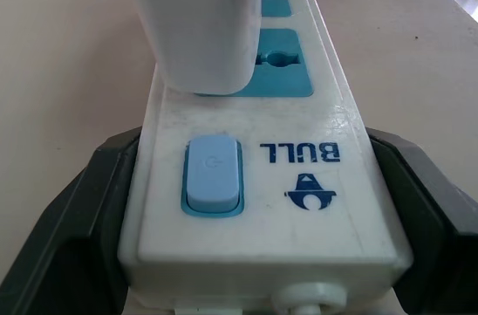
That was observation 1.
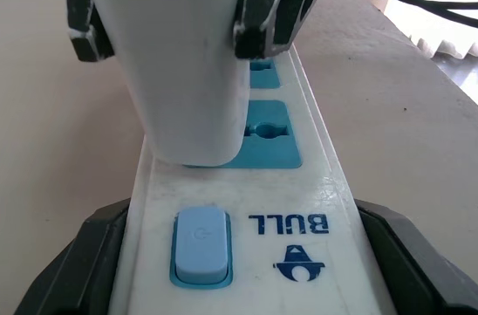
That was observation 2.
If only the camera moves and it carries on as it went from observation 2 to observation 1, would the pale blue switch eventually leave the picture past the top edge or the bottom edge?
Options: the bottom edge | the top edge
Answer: the top edge
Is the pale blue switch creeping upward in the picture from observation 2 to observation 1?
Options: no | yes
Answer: yes
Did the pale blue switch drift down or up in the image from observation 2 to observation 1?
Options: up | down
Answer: up
